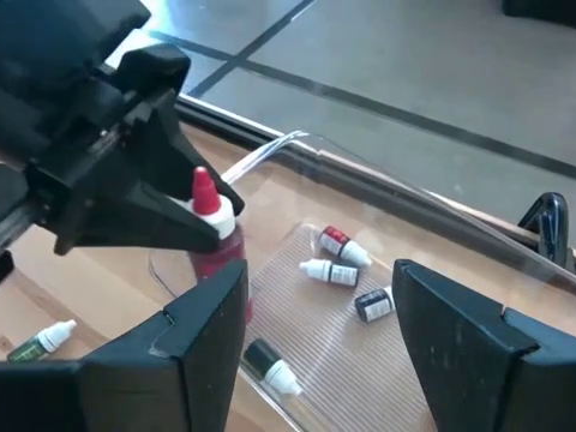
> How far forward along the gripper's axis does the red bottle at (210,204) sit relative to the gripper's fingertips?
I'd say 0.107 metres.
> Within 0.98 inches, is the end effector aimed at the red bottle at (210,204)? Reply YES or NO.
NO
